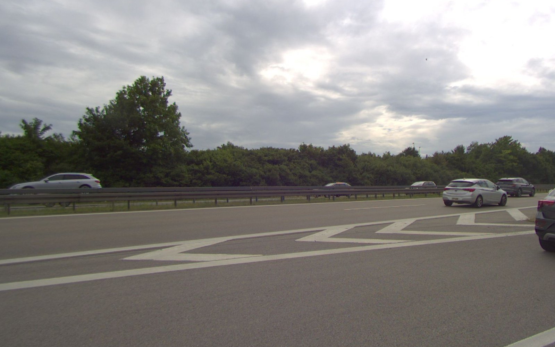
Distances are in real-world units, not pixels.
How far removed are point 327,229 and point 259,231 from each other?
5.97 ft

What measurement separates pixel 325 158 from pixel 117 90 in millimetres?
28843

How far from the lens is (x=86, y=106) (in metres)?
32.9

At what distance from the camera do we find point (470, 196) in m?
16.3

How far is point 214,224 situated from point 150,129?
26.9 metres

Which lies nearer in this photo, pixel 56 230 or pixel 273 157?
pixel 56 230

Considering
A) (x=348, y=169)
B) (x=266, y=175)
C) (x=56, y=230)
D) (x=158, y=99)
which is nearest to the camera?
(x=56, y=230)

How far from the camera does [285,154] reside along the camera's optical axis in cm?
4727

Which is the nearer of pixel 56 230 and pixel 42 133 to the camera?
pixel 56 230

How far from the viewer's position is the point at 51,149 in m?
32.0

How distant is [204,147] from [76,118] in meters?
12.9

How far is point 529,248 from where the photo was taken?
244 inches

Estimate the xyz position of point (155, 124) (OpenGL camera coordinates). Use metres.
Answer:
(-11.93, 4.65, -34.26)

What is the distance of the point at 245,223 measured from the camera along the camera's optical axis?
10.0 metres

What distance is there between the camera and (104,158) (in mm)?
32769

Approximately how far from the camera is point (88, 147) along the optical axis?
32443 millimetres

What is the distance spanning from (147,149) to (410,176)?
40.4m

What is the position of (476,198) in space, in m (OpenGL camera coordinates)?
(9.96, -1.21, -16.59)

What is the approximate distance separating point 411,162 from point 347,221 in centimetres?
5547

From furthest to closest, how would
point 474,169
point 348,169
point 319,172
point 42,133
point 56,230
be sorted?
point 474,169 → point 348,169 → point 319,172 → point 42,133 → point 56,230

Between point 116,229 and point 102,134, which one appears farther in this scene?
point 102,134

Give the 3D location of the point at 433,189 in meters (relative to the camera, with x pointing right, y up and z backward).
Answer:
(7.52, -0.76, -16.08)

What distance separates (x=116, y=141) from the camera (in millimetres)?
32370
